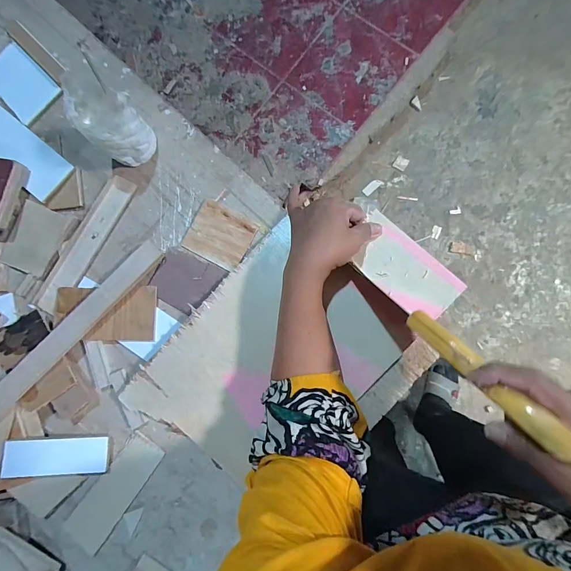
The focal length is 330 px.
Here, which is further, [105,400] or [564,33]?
[564,33]

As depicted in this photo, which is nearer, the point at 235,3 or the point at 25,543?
the point at 25,543

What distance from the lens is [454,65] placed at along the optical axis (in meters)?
1.076

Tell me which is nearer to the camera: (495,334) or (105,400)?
(105,400)

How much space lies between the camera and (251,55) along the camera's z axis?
1.058 metres

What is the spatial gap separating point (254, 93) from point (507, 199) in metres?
0.874

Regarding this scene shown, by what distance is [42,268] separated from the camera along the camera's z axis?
440 mm

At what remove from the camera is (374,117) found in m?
1.004

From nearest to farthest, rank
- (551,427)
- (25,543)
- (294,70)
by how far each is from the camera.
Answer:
(551,427)
(25,543)
(294,70)

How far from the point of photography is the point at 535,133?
1055mm

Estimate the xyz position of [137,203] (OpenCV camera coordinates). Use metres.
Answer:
(-0.200, -0.111, 0.446)

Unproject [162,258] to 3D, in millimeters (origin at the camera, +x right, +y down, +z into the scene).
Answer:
(-163, -36, 435)

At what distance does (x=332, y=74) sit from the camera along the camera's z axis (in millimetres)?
1020

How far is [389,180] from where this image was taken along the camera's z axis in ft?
3.606

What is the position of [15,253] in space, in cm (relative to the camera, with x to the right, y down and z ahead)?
(-36.5, -4.4, 44.5)

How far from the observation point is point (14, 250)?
0.445 metres

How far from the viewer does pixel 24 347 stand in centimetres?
42.0

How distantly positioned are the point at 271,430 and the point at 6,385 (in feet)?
1.094

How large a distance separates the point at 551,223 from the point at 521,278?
19.7 cm

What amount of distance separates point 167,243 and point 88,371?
0.195 meters

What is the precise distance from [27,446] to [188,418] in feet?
0.661

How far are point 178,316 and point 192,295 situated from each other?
0.034 metres

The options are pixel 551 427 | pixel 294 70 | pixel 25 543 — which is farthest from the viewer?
pixel 294 70
